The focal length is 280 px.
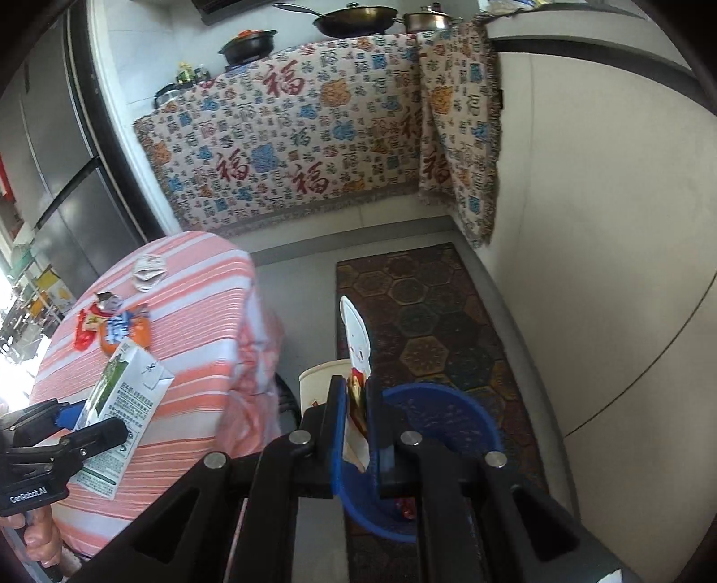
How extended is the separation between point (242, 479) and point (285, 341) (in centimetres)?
85.0

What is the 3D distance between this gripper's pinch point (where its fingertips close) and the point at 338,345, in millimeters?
716

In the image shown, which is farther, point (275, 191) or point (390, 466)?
point (275, 191)

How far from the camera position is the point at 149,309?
36.1 centimetres

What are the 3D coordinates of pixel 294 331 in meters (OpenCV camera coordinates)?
(-0.198, 0.070, 0.909)

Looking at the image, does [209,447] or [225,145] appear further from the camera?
[225,145]

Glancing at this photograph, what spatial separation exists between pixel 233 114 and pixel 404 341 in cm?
90.8

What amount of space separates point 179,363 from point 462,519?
328mm

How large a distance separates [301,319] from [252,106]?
741mm

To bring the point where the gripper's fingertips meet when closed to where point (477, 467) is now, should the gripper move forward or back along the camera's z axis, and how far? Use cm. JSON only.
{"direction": "back", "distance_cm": 6.6}

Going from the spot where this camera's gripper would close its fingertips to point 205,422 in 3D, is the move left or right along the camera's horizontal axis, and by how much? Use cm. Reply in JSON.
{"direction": "left", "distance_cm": 14.5}

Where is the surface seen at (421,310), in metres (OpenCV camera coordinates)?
(0.220, 0.001, 0.877)

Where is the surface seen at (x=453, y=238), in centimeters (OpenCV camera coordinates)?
(42.6, -30.5, 110.1)

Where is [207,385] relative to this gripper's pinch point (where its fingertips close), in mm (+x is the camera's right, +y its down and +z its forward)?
(-154, 42, 123)

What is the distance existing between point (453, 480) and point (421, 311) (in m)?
0.845

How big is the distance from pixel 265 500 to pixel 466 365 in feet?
2.485

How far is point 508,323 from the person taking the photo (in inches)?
30.14

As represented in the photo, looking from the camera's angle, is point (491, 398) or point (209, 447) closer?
point (209, 447)

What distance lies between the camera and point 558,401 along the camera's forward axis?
47.8 centimetres

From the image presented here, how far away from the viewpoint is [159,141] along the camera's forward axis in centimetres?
66.2

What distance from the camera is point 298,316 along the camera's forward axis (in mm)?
952

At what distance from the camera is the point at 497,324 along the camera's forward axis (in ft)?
2.575

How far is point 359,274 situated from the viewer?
1043mm

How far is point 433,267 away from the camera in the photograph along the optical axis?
100.9 cm

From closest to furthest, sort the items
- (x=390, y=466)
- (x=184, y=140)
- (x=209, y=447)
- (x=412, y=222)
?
(x=390, y=466), (x=209, y=447), (x=184, y=140), (x=412, y=222)

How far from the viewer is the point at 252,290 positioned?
0.373 meters

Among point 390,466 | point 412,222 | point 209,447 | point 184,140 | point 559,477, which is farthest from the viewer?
point 412,222
